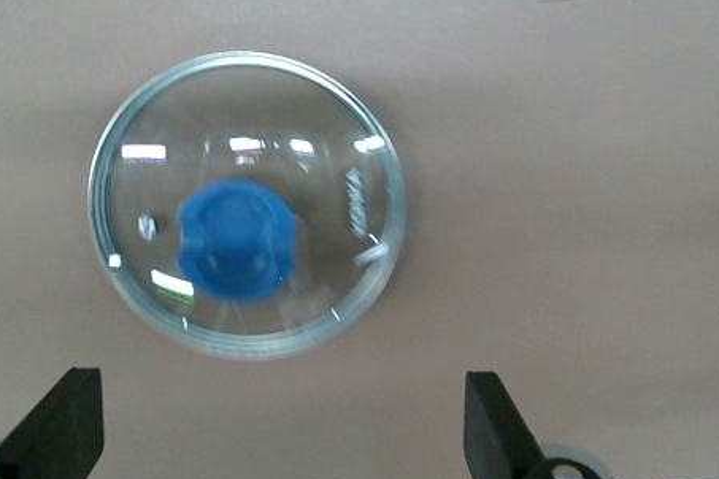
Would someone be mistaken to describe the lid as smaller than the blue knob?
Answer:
yes
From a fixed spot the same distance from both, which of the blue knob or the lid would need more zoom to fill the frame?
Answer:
the blue knob
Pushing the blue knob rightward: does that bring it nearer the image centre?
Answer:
yes
